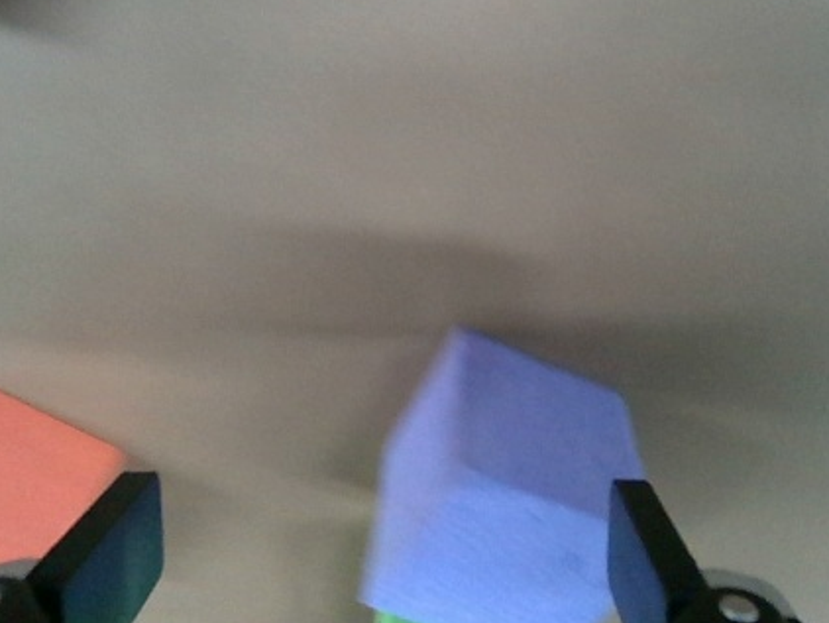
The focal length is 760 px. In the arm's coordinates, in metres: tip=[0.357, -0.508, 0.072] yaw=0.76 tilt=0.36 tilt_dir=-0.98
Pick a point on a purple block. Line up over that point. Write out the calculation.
Purple block: at (509, 447)
Going straight down, the gripper lands at: (415, 318)
Gap right in the image: about 0.028 m
Gap up in the image: about -0.007 m
Image right, in the arm's axes = (cos(yaw), sin(yaw)) = (cos(0.76), sin(0.76)) = (0.725, 0.689)
Image up, in the arm's axes = (-sin(yaw), cos(yaw)) = (-0.689, 0.725)
Move = gap right * image right + gap up * image up = 0.028 * (0.725, 0.689) + (-0.007) * (-0.689, 0.725) = (0.025, 0.014) m
Target = tip + move = (0.357, -0.508) + (0.025, 0.014) = (0.382, -0.494) m
Distance to move = sqrt(0.025^2 + 0.014^2) = 0.029 m
Lined up already (within 0.02 m)? 0.029 >= 0.02, so no
